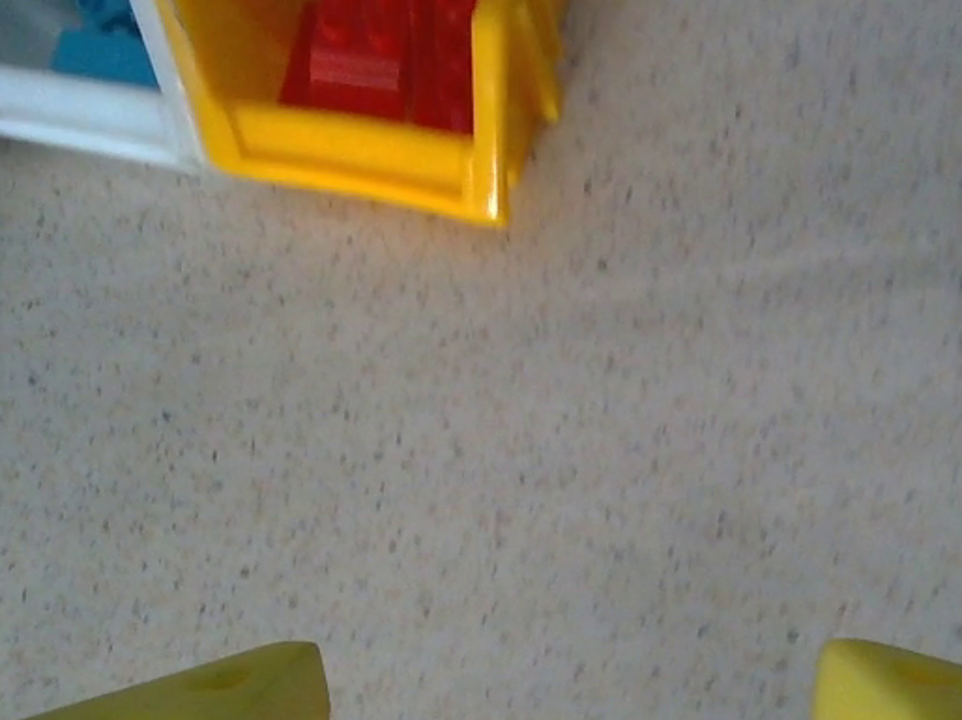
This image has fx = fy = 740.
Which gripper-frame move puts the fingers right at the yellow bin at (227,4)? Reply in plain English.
Should be 117 millimeters to the left, 86 millimeters up and 219 millimeters forward.
